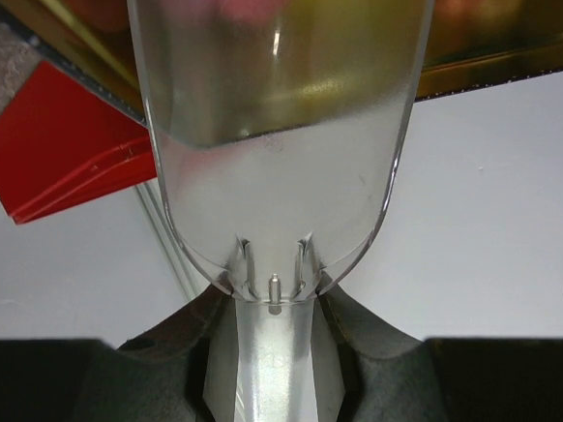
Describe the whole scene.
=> A black two-fingered gripper holds a clear plastic scoop over a white surface. A shiny gold container with blurry reddish contents is at the top, and a bright red object sits to the left.
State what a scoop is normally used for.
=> A scoop is normally used for picking up and moving loose food or other loose material.
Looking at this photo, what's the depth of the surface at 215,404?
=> About 7.8 cm.
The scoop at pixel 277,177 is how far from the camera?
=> About 9.0 cm.
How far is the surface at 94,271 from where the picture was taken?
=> About 64.2 cm.
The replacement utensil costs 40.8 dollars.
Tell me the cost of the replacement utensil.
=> The replacement utensil costs 40.8 dollars.
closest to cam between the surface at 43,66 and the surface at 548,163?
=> The surface at 43,66.
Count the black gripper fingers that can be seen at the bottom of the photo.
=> Two fingers
